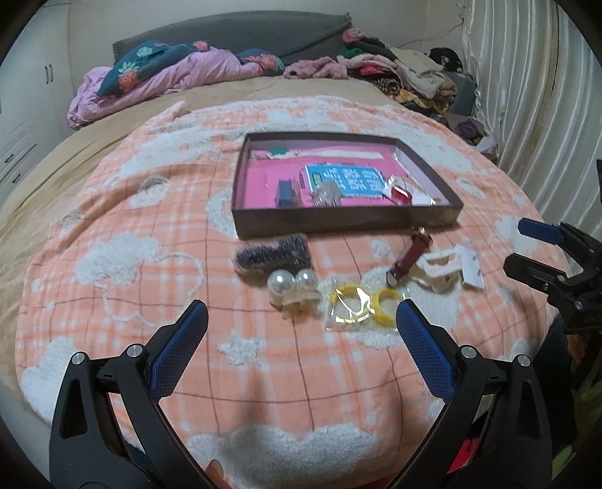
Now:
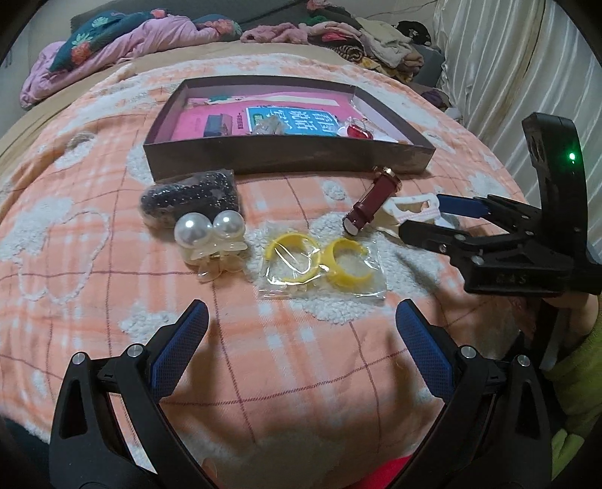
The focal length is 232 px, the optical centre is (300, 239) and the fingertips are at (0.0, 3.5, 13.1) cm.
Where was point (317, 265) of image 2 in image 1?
[367, 308]
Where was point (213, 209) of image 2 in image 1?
[293, 266]
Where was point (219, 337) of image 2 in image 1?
[297, 356]
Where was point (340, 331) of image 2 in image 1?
[380, 354]
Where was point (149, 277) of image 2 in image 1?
[242, 313]
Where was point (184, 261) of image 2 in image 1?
[270, 302]
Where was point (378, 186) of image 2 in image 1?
[413, 246]
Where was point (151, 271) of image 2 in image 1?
[244, 308]
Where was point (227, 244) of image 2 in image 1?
[306, 294]
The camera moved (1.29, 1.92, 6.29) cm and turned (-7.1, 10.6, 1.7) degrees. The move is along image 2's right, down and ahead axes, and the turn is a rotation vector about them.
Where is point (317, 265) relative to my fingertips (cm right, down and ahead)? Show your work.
Match in image 1: (367, 308)
Lens distortion: too large to triangulate
Estimated depth ≈ 14.9 cm
Right of the camera = (x − centre x) × depth / focal length = (317 − 300) × 14.9 / 232 = 1.1 cm
Down from the camera = (y − centre y) × depth / focal length = (265 − 239) × 14.9 / 232 = 1.7 cm
From the fingertips = (right, down, depth) − fingertips = (1.1, 1.7, 14.9) − (0.0, 3.5, 13.1) = (1.1, -1.8, 1.8) cm
Would the fingertips close on that exact spot? no
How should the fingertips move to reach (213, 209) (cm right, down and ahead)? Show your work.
Match in image 1: (293, 266)
Lens distortion: too large to triangulate
Estimated depth ≈ 14.8 cm
Right of the camera ≈ -5.8 cm
Down from the camera ≈ -2.0 cm
From the fingertips = (right, down, depth) − fingertips = (-5.8, -2.0, 14.8) − (0.0, 3.5, 13.1) = (-5.8, -5.5, 1.7) cm
Would the fingertips close on that exact spot? no
